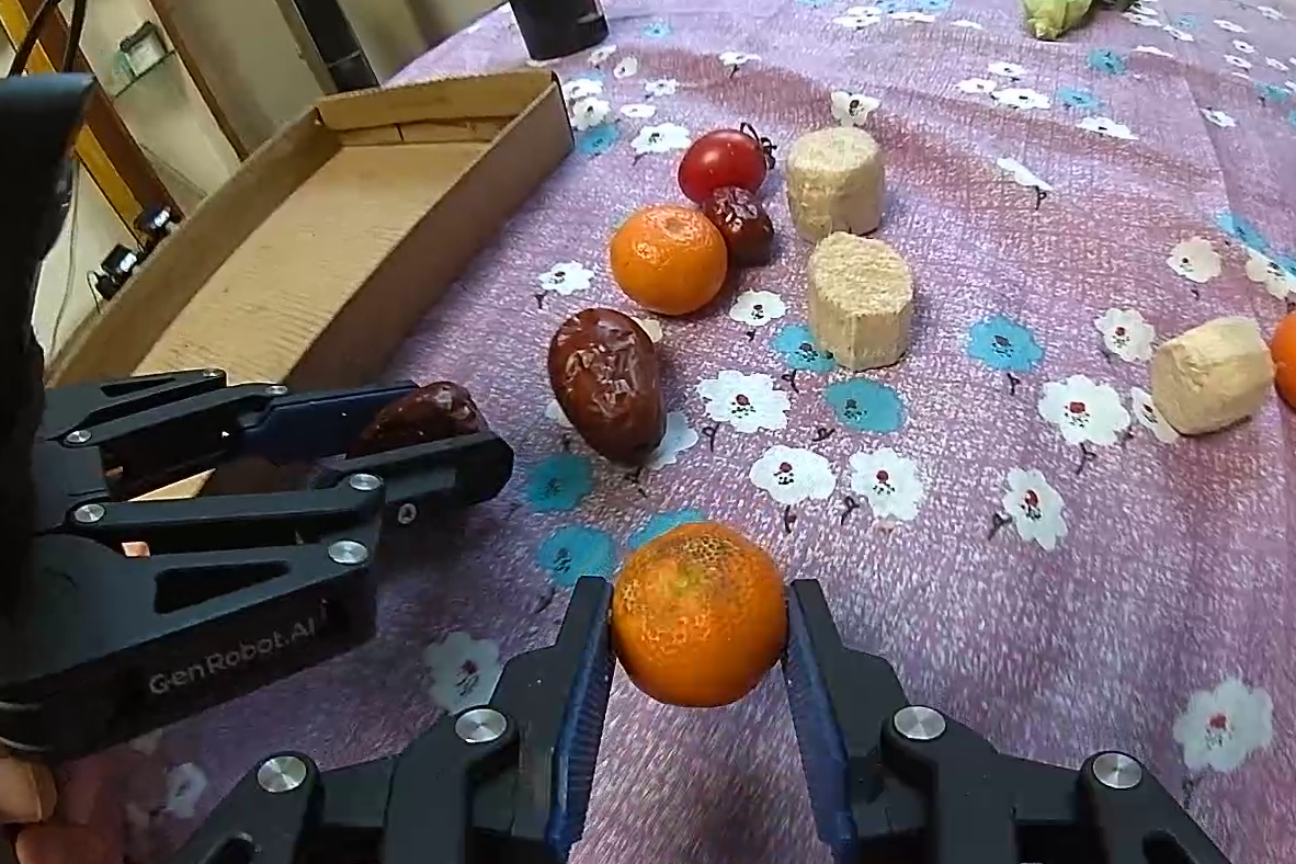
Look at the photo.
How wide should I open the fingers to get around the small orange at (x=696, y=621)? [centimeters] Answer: 2.9
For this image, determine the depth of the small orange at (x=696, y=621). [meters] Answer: 0.104
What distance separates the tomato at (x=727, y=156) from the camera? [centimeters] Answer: 23.0
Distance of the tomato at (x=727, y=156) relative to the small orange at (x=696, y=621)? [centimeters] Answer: 17.9
